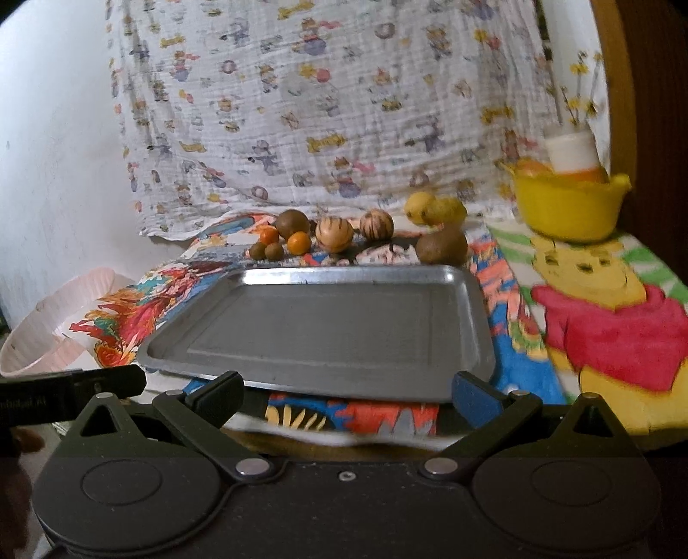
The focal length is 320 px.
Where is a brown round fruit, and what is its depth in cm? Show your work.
Pixel: (293, 224)
Opposite edges: (276, 227), (307, 219)
Size in pixels = sqrt((307 - 276)^2 + (227 - 219)^2) = 32 px
Actual size: about 5.4 cm
Depth = focal length * actual size / size in pixels = 320 * 5.4 / 32 = 54.0 cm
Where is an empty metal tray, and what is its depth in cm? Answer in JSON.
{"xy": [327, 331], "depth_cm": 28.2}
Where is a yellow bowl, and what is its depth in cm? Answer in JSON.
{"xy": [568, 207], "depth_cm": 34.7}
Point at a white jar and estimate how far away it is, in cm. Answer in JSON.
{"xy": [572, 153], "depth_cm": 32.1}
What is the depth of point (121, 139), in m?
0.633
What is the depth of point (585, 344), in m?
0.195
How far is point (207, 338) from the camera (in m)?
0.292
